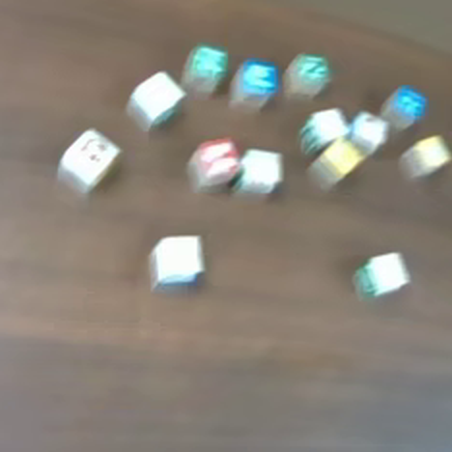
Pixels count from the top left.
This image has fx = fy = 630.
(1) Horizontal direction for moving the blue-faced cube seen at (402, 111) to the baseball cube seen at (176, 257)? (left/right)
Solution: left
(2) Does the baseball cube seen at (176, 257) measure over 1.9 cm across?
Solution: yes
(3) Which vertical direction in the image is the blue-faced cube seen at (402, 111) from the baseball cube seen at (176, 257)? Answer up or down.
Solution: up
